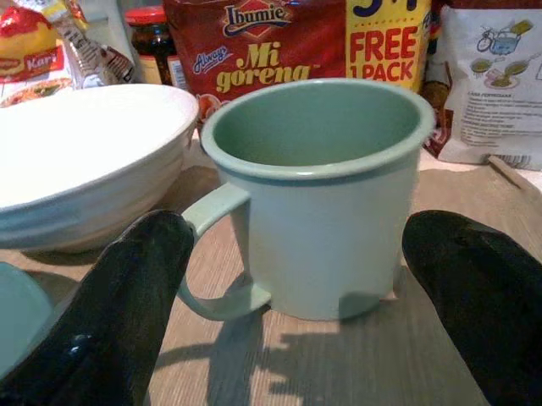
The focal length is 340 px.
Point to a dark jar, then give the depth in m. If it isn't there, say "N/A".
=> (148, 30), 0.30 meters
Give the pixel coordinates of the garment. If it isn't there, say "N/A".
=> N/A
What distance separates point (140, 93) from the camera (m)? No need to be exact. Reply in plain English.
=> Its depth is about 0.25 meters.
